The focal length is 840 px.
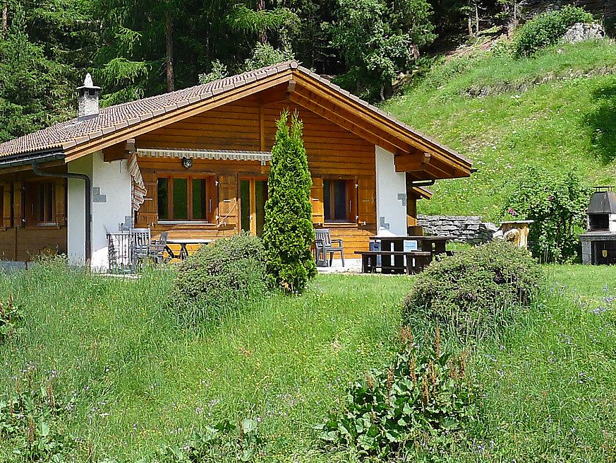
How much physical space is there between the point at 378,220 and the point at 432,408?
1273cm

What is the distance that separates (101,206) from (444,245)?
23.6 feet

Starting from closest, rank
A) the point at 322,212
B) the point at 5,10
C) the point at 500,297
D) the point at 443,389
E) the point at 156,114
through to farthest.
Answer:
the point at 443,389 < the point at 500,297 < the point at 156,114 < the point at 322,212 < the point at 5,10

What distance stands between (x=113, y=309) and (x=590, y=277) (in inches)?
293

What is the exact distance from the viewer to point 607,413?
26.0ft

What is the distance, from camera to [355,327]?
11.1 metres

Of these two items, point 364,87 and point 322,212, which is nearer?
point 322,212

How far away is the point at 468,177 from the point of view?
24.5 metres

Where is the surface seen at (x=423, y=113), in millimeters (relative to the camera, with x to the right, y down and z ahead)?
(4101, -4301, 30382)

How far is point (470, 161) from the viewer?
25421 millimetres

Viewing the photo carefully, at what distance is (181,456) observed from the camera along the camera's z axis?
8.62 meters

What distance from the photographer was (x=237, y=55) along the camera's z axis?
3627 cm

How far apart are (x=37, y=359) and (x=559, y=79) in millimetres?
20883

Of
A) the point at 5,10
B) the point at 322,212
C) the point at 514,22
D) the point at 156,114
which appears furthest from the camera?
the point at 5,10

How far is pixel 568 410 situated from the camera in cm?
817

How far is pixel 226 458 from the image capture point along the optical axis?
28.2ft

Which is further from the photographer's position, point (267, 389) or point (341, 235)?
point (341, 235)

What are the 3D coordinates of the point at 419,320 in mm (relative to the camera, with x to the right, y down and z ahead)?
(1321, 1047, 10379)

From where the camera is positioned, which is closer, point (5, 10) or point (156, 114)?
point (156, 114)

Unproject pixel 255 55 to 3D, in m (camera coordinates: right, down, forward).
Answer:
(-2.16, -7.23, 33.78)

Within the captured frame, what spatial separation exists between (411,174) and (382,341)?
12.8 meters

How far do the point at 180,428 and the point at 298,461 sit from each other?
1801 mm

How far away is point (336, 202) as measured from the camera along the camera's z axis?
21.0 m
